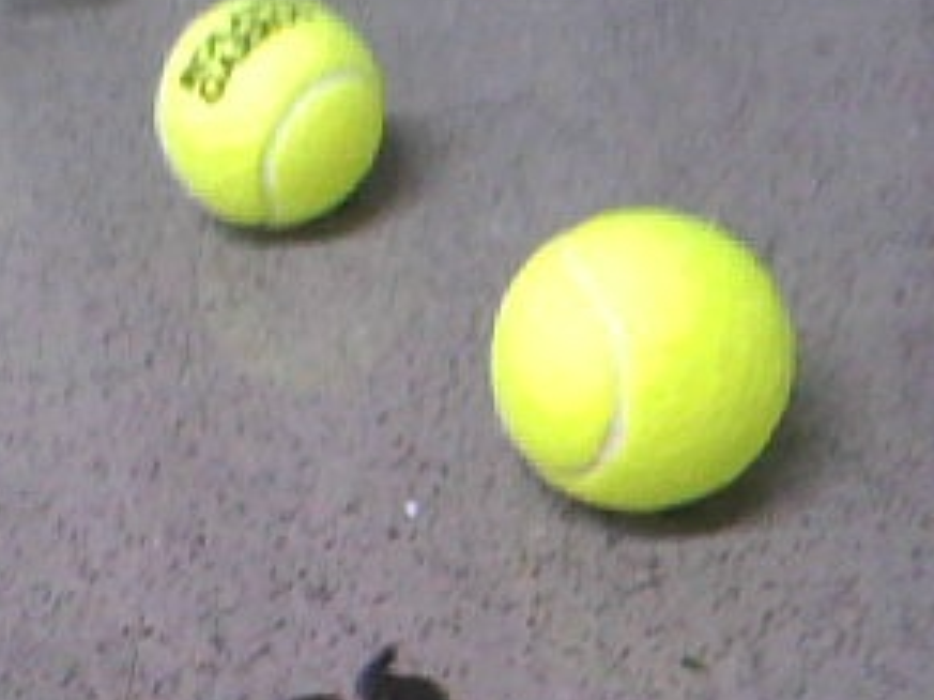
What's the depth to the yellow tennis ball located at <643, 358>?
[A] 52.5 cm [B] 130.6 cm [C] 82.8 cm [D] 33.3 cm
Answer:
[D] 33.3 cm
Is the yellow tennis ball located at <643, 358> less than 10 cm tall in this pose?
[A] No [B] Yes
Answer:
[B] Yes
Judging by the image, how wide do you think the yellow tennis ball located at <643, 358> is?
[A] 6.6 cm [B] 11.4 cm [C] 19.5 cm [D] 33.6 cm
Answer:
[A] 6.6 cm
